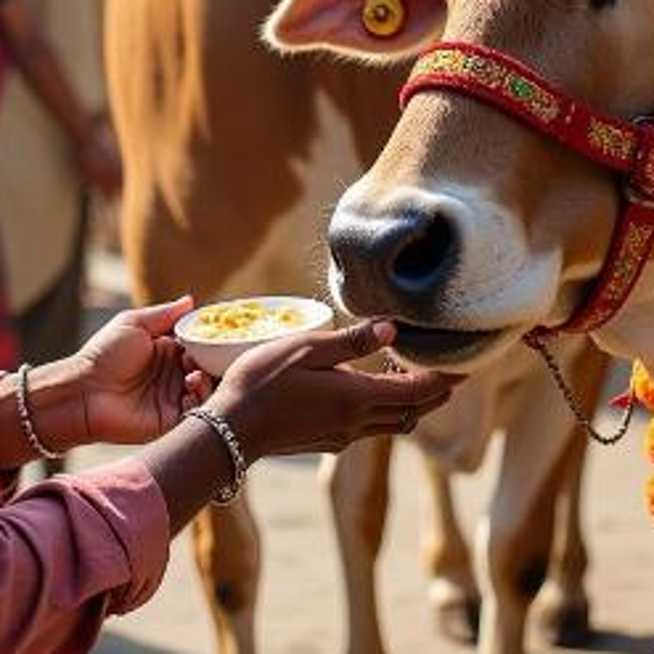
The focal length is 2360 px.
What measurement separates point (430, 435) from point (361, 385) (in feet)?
6.94

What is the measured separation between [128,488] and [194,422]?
0.10 metres

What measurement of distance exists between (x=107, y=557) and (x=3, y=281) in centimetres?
338

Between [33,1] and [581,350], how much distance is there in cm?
189

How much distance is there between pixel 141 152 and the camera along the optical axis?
14.8ft

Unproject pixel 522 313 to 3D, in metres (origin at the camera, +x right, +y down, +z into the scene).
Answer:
(0.20, -0.01, 2.41)

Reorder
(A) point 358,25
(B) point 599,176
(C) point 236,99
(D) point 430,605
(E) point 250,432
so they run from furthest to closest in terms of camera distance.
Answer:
1. (D) point 430,605
2. (C) point 236,99
3. (A) point 358,25
4. (B) point 599,176
5. (E) point 250,432

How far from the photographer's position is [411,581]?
5382mm

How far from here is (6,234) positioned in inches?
209

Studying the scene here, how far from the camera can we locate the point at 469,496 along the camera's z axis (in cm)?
595

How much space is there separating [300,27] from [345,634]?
6.43 ft

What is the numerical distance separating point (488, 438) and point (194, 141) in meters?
0.75

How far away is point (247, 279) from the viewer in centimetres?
430

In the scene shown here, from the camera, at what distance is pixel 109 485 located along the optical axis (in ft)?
6.30

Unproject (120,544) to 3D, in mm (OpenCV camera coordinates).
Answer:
(-165, 172, 1892)

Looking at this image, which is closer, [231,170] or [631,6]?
[631,6]

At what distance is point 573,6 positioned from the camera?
249cm

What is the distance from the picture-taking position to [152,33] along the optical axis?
4496 millimetres

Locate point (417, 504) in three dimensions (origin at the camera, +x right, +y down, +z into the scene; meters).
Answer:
(0.22, 0.44, 5.94)

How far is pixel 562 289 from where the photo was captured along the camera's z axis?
2.55m

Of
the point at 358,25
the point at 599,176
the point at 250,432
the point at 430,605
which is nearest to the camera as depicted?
the point at 250,432

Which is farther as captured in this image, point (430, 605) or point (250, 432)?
point (430, 605)

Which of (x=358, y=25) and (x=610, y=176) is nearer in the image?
(x=610, y=176)
